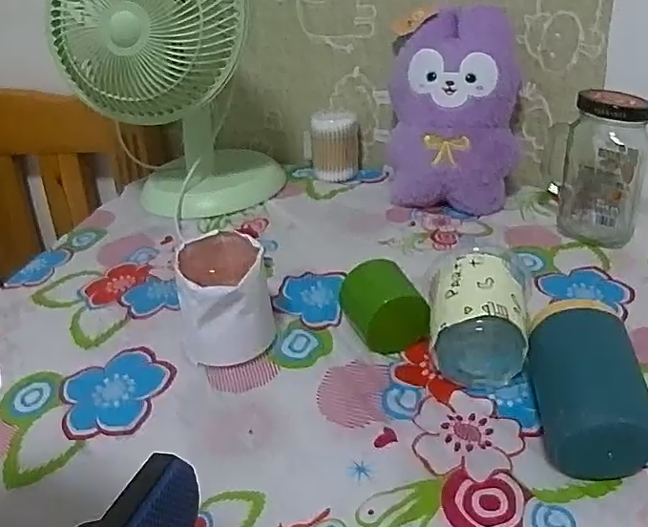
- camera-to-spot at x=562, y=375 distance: 30 cm.
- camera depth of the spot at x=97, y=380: 40 cm.
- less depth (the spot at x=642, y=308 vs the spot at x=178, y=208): The spot at x=642, y=308.
